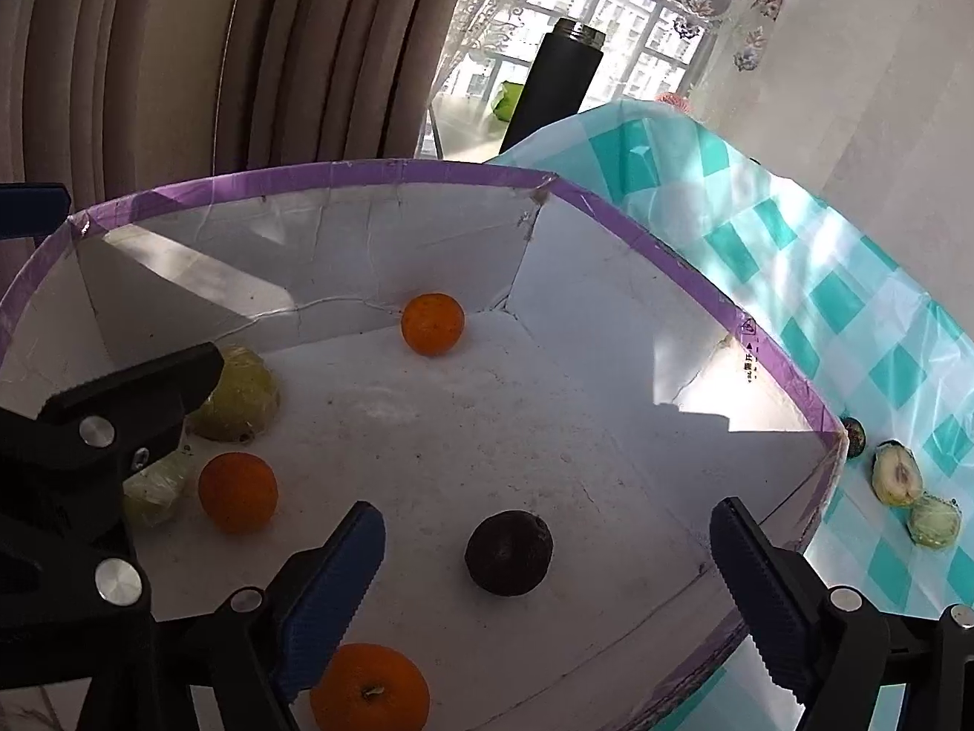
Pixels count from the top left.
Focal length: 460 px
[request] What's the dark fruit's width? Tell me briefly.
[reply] It's about 1.4 in across.
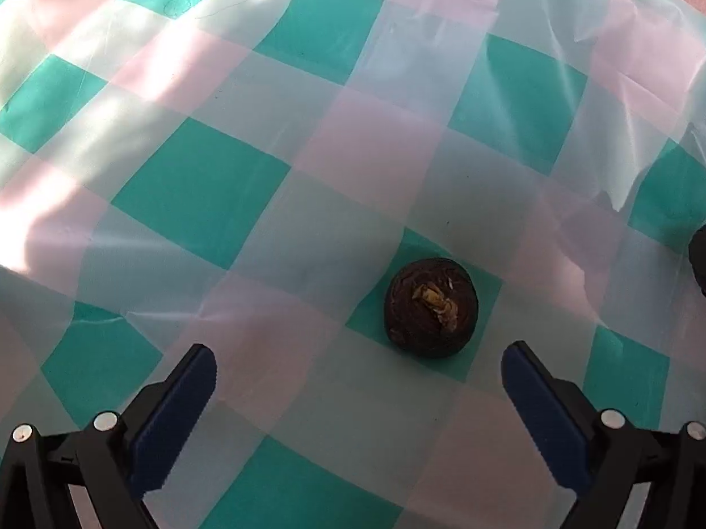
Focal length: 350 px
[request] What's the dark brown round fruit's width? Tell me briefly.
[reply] It's about 1.5 in across.
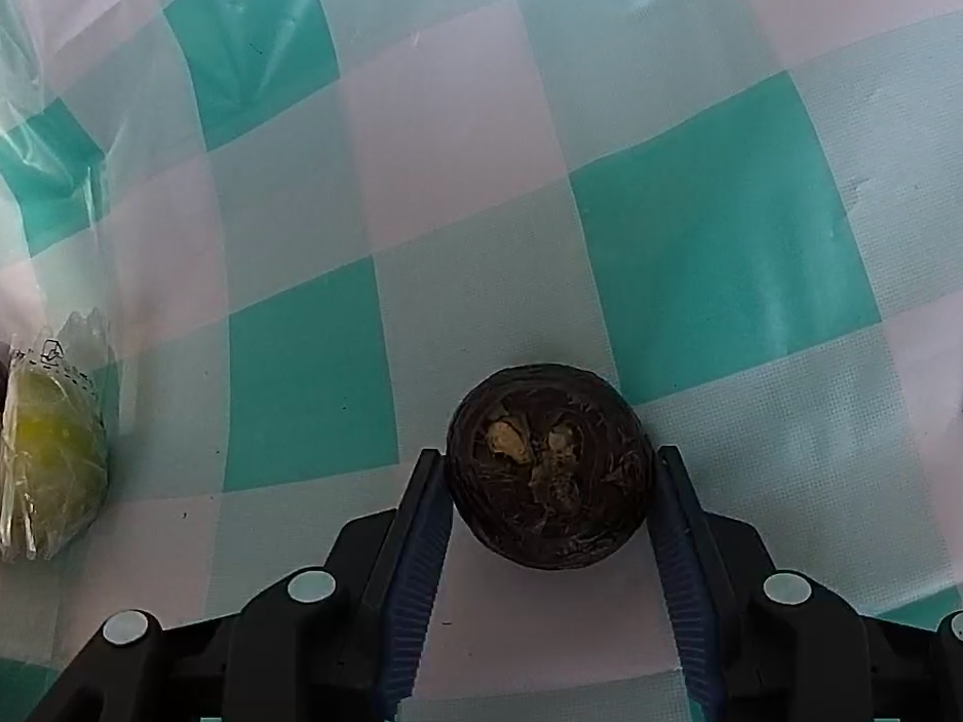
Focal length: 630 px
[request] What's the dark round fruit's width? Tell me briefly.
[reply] It's about 1.5 in across.
